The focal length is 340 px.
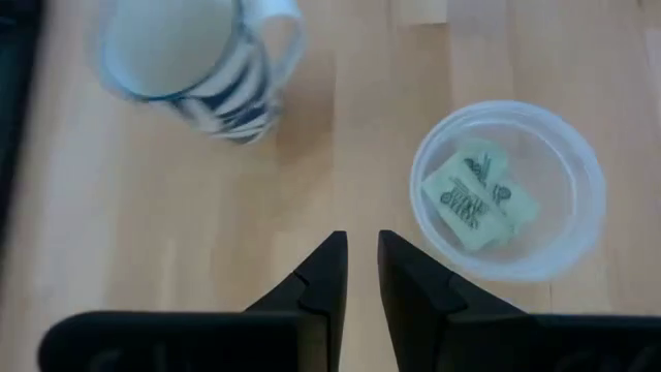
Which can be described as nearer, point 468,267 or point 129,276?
point 468,267

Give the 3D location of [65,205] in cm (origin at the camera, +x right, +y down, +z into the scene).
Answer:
(-23.8, 1.4, 29.3)

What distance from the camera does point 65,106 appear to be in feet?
1.029

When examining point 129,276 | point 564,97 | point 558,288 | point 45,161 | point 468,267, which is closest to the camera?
point 468,267

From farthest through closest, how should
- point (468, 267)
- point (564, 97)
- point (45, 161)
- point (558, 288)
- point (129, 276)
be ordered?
1. point (45, 161)
2. point (129, 276)
3. point (564, 97)
4. point (558, 288)
5. point (468, 267)

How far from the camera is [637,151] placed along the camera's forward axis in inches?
9.17

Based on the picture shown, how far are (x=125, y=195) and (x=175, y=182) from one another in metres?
0.047

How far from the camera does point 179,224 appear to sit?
0.898 feet

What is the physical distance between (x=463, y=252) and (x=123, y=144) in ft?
0.973

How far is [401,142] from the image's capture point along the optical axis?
0.259 meters

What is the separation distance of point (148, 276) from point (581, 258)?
324mm

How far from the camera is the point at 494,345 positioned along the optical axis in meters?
0.045

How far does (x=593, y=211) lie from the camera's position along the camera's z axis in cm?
18.3

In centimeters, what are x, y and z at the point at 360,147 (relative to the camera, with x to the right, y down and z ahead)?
(2.2, -3.3, 26.3)

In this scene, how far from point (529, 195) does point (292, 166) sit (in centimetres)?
17.2

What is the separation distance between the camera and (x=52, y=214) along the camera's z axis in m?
0.294

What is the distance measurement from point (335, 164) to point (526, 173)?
136 millimetres

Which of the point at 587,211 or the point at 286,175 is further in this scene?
the point at 286,175

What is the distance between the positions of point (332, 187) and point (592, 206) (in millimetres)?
165

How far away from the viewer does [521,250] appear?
20.4 cm

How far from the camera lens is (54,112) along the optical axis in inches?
12.39

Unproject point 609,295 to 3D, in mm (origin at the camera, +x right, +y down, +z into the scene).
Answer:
(184, 70, 220)

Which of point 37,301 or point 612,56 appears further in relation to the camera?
point 37,301
